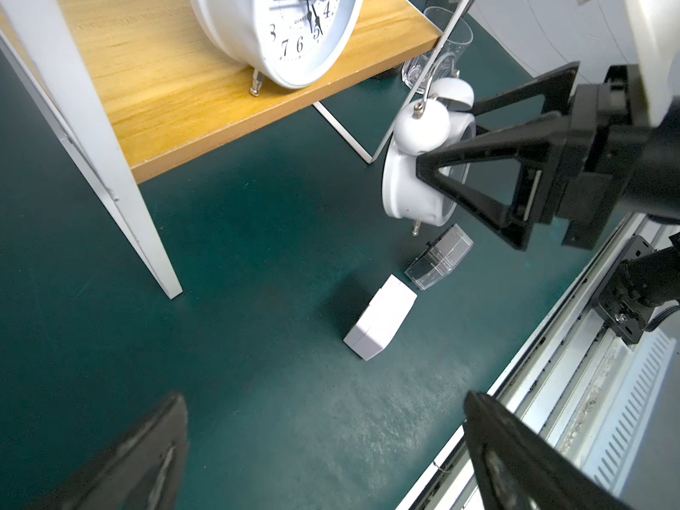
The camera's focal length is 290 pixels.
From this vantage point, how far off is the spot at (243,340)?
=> About 26.0 cm from the camera.
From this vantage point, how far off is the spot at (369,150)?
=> About 39.4 cm from the camera.
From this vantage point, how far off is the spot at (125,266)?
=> About 25.1 cm from the camera.
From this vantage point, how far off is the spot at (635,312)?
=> About 40.7 cm from the camera.
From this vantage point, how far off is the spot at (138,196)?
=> About 13.5 cm from the camera.
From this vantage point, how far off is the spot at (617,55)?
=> About 55.0 cm from the camera.
